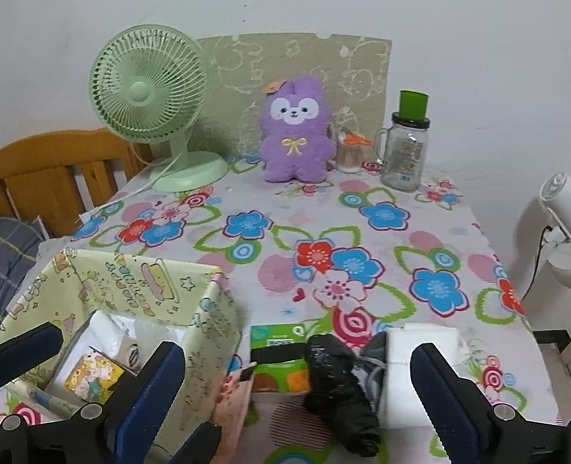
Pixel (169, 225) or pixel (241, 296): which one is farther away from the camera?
Comparing pixel (169, 225) with pixel (241, 296), the object at greater depth is pixel (169, 225).
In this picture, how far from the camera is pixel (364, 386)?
In camera coordinates, pixel (364, 386) has a depth of 248mm.
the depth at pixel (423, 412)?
The z-distance from the camera to pixel (423, 412) is 194mm.
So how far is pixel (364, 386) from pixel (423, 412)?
Measured point to point, pixel (364, 386) and pixel (423, 412) are 65mm apart.
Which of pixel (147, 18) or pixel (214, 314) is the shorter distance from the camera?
Comparing how far pixel (147, 18) and pixel (214, 314) are from the camera, the nearer is pixel (214, 314).
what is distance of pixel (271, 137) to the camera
From the look of it, pixel (271, 137) is 572mm from the camera.
